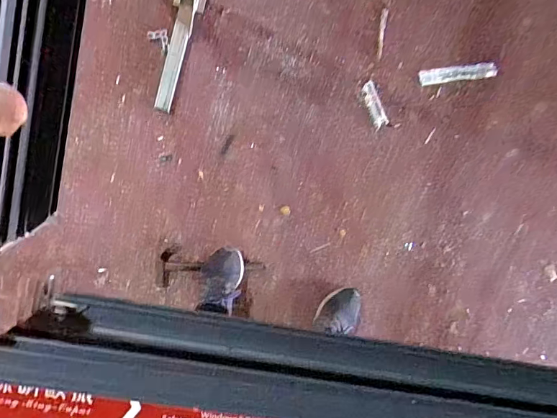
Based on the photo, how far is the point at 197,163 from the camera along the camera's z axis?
3.739 feet

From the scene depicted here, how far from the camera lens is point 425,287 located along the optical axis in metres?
1.235

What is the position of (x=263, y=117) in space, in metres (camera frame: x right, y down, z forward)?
(-0.042, -0.245, 1.144)

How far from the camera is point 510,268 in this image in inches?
48.87

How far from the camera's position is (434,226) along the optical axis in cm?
120.5

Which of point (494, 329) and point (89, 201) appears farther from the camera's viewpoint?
point (494, 329)

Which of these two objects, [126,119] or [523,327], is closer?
[126,119]

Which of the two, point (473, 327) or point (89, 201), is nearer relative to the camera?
point (89, 201)

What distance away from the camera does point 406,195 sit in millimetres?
1201

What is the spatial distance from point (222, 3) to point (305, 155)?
441 millimetres

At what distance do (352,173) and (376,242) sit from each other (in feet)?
0.694

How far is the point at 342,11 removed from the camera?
1.136 meters

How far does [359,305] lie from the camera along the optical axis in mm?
1199

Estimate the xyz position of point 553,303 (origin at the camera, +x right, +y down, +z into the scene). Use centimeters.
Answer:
(80.5, 27.9, 125.8)

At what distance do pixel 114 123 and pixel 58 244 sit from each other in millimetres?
360

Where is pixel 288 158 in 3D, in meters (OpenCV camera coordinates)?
(0.028, -0.138, 1.168)

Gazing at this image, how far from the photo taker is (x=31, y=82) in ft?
0.970

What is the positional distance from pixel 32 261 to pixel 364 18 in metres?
1.096

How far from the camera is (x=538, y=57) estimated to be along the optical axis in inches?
43.94

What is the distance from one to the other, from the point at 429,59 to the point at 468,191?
375 mm

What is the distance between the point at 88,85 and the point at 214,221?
47.8 centimetres
